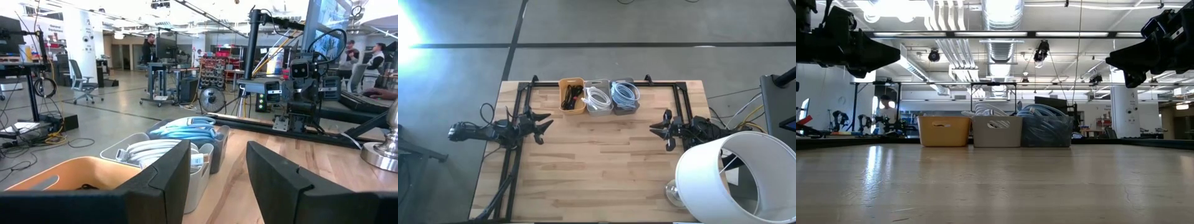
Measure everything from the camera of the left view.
The approach depth from the fingertips to the white bin at column 145, row 151 is about 21 centimetres.
For the fingers to line up with the white bin at column 145, row 151, the hand should shift 11 centimetres left.
In the eye-in-hand camera, the up/down gap between the gripper's aim and the white bin at column 145, row 151 is 12 centimetres down.
